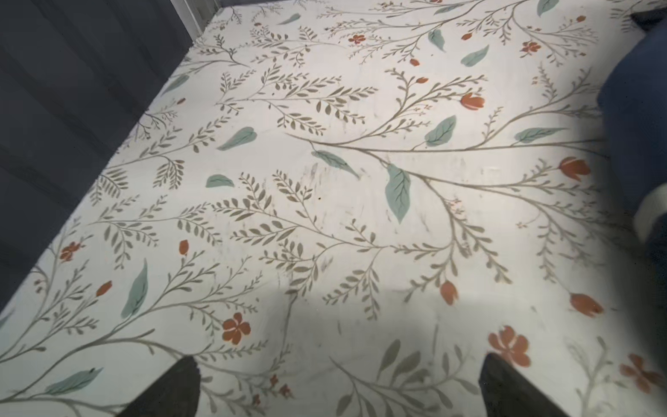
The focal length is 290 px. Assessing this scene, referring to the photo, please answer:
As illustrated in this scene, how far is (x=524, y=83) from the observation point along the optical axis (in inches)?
7.90

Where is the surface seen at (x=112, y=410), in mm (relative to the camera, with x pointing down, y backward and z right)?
(90, -138, -105)

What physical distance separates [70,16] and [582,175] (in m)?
0.410

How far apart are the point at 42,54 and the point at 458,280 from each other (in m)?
0.352

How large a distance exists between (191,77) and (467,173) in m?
0.268

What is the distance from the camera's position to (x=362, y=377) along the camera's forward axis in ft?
0.415

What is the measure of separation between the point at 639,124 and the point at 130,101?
0.406m

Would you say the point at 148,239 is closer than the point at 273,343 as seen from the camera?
No

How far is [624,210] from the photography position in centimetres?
14.3

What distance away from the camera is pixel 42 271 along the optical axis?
190 mm

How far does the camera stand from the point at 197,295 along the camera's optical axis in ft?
0.530

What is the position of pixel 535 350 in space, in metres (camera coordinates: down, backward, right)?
(0.056, -0.120, 0.085)

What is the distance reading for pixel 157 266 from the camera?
17.6 centimetres

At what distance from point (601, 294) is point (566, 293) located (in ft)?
0.044

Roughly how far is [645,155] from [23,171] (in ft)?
1.284

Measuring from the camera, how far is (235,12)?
0.348 meters

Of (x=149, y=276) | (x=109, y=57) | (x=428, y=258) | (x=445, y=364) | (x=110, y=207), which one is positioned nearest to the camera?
(x=445, y=364)

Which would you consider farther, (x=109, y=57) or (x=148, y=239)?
(x=109, y=57)

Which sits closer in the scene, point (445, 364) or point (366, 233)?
point (445, 364)

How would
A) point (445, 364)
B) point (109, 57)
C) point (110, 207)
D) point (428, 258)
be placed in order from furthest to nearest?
point (109, 57), point (110, 207), point (428, 258), point (445, 364)

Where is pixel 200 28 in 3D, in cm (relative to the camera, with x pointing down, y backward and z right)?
(-22.7, -39.1, -18.0)

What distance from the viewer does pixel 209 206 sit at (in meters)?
0.194

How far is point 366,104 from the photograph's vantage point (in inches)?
8.61
